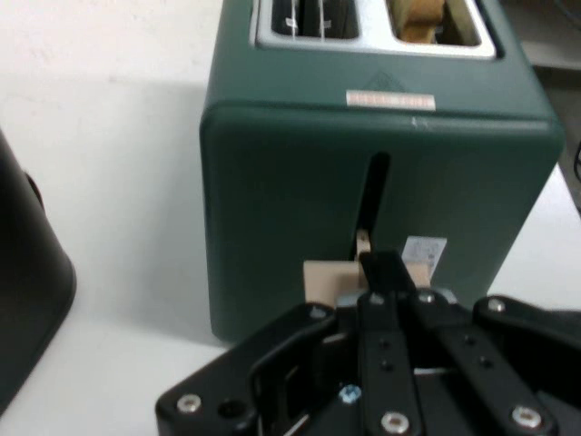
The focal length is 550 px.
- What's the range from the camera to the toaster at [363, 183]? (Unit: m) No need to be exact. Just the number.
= 0.20
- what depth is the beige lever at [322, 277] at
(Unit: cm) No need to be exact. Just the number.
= 21
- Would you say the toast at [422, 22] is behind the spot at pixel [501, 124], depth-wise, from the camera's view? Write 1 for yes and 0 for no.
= 1
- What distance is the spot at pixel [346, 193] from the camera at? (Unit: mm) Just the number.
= 206
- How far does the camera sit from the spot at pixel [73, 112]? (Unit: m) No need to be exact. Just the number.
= 0.43
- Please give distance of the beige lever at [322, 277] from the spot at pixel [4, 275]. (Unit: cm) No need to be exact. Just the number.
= 14
